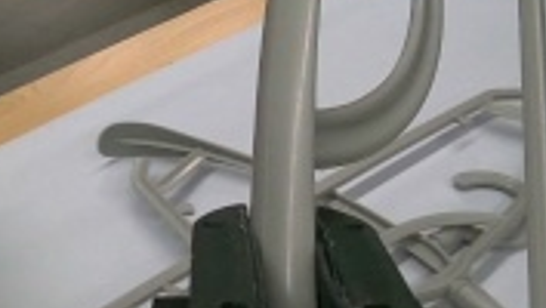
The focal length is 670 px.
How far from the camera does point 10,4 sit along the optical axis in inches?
78.46

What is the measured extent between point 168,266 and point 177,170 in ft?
0.23

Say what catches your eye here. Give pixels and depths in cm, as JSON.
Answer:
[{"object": "bar", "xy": [294, 164], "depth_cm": 9.5}]

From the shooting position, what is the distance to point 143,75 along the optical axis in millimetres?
576

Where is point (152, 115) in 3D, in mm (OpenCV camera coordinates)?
(-91, -28, 501)

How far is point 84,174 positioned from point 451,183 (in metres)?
0.24

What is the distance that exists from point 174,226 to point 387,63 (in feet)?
0.77

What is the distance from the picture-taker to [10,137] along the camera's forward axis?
1.710 feet

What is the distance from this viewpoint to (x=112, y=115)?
0.50 m

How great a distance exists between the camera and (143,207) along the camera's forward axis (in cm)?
42.7

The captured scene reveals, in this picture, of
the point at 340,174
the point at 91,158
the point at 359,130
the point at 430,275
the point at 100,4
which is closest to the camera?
the point at 359,130

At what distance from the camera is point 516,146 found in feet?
1.50

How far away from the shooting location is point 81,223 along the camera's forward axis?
0.42 meters

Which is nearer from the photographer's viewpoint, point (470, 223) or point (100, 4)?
point (470, 223)

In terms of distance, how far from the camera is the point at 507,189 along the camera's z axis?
16.62 inches

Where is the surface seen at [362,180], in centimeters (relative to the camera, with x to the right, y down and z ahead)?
(5.6, 1.8, 43.9)

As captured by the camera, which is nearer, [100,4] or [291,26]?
[291,26]

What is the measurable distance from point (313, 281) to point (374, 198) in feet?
1.11
